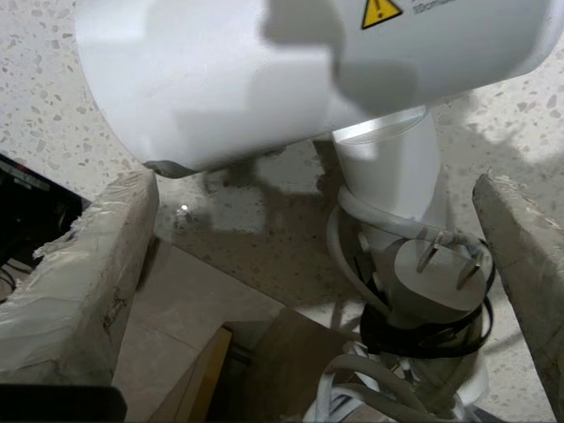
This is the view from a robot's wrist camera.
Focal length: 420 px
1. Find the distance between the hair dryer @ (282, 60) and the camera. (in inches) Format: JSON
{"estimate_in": 4.2}
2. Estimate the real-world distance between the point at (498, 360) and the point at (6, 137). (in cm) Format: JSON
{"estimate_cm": 26.6}
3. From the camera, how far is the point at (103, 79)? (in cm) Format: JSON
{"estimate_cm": 11.3}
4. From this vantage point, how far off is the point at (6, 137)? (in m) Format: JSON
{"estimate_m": 0.194}
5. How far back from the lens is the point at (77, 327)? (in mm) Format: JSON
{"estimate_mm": 72}
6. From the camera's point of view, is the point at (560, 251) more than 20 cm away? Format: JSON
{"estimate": false}
